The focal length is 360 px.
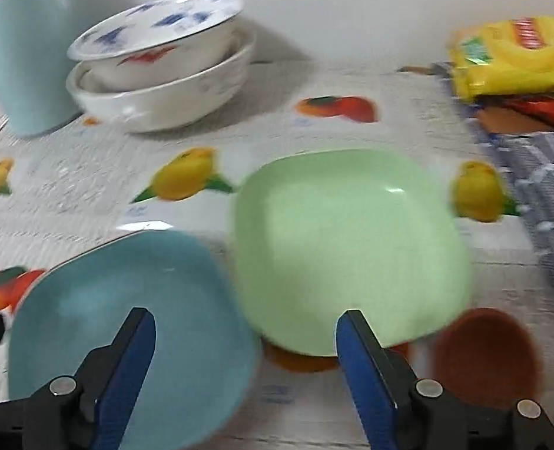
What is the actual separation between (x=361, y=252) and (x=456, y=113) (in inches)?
8.99

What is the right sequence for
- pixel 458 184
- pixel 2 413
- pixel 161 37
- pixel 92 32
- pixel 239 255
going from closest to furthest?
1. pixel 2 413
2. pixel 239 255
3. pixel 458 184
4. pixel 92 32
5. pixel 161 37

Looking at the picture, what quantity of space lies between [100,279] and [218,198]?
0.349ft

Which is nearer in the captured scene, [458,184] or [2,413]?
[2,413]

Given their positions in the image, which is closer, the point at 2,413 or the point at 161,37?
the point at 2,413

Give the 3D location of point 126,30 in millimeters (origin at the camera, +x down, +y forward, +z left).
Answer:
(-234, 361, 176)

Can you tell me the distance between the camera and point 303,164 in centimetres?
25.9

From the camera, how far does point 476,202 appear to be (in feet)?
0.866

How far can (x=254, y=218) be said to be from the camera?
0.249 meters

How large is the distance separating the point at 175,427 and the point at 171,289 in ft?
0.280

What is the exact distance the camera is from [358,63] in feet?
1.407

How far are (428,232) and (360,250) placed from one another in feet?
0.181

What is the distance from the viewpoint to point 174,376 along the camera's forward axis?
0.182 meters

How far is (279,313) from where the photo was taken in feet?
0.702

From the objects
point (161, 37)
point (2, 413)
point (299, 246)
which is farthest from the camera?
point (161, 37)

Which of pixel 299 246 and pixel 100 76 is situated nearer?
pixel 299 246

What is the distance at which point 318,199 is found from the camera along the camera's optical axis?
0.891ft

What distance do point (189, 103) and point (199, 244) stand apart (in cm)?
14.9

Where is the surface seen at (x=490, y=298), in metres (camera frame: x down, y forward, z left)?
(0.049, 0.212, -0.145)

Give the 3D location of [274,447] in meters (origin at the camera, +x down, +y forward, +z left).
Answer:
(0.116, 0.164, -0.001)

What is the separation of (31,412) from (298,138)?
29.7 centimetres

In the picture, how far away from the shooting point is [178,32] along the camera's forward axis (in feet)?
1.256

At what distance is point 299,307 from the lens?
217mm
